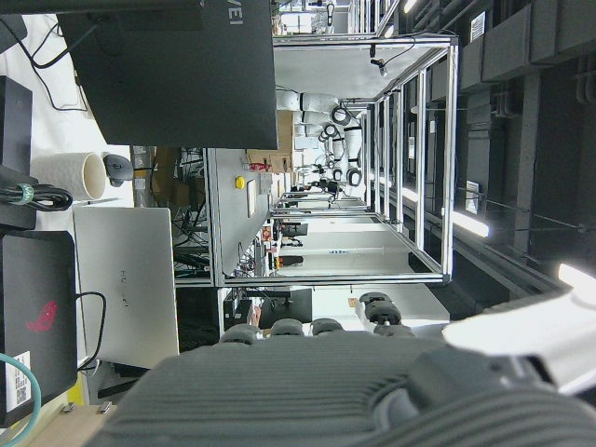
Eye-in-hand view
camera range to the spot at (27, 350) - 66 centimeters
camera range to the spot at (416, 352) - 9 centimeters
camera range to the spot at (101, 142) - 87 centimeters
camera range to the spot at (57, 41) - 74 centimeters
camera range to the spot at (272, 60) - 67 centimeters
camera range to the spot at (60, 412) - 73 centimeters
